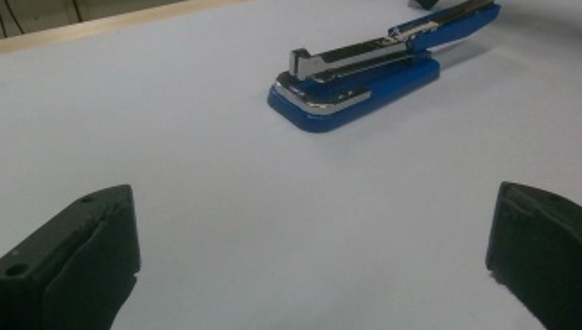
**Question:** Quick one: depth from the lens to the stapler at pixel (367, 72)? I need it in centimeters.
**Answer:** 27.1cm

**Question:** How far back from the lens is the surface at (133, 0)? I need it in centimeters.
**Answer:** 140.3cm

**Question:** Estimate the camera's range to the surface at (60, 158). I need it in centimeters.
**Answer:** 21.8cm

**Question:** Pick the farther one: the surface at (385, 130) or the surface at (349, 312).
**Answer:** The surface at (385, 130)

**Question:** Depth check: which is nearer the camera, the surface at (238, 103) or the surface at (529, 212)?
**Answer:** The surface at (529, 212)

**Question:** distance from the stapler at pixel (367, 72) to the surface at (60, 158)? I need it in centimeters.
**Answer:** 20.1cm

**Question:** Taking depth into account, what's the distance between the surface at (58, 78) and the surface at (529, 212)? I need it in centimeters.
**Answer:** 31.6cm

